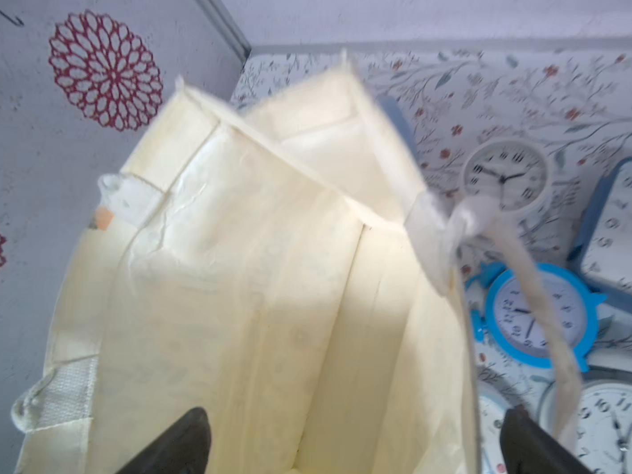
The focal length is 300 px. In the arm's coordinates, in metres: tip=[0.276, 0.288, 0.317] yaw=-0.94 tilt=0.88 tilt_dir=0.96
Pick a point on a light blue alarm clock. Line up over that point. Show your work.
Light blue alarm clock: pixel (512, 327)
Going straight down, the gripper lands at: (451, 391)
Offset right in the image ≈ 0.074 m
Offset up in the image ≈ 0.065 m
Image right, in the arm's axes = (cos(yaw), sin(yaw)) = (cos(-0.94), sin(-0.94)) = (0.590, -0.808)
Image up, in the arm's axes = (-sin(yaw), cos(yaw)) = (0.808, 0.590)
Move = offset right × image right + offset up × image up = 0.074 × (0.590, -0.808) + 0.065 × (0.808, 0.590) = (0.096, -0.021) m
Target = tip + move = (0.276, 0.288) + (0.096, -0.021) = (0.372, 0.267) m
Distance to move = √(0.096² + (-0.021)²) = 0.098 m
Lined up to begin with (within 0.02 m)? 0.098 ≥ 0.02, so no
